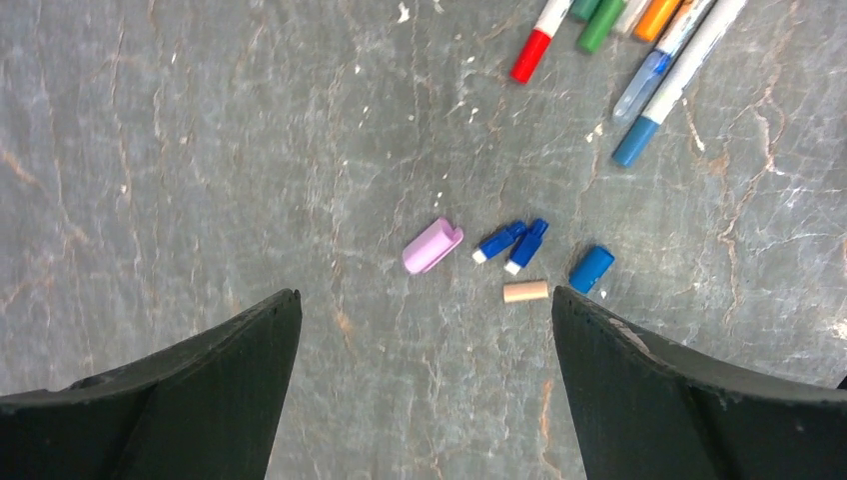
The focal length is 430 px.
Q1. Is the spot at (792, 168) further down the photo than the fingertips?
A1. Nope.

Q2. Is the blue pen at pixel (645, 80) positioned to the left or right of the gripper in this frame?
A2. The blue pen at pixel (645, 80) lies to the gripper's right.

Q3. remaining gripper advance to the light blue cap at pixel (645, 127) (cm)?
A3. Along the tool axis, the light blue cap at pixel (645, 127) sits beyond the tool tip by 13.1cm.

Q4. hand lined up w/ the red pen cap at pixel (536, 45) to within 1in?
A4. Nope.

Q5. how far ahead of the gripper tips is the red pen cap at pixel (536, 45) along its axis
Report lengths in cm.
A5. Depth-wise, along the approach, the red pen cap at pixel (536, 45) lies in front of the fingers by 16.8cm.

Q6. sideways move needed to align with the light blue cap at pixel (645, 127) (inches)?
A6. Measured left/right from the fingertips, the light blue cap at pixel (645, 127) sits 5.1in right.

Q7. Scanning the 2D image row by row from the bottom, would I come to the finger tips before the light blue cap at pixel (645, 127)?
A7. Yep.

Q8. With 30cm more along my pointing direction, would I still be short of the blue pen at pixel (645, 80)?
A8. Nope.

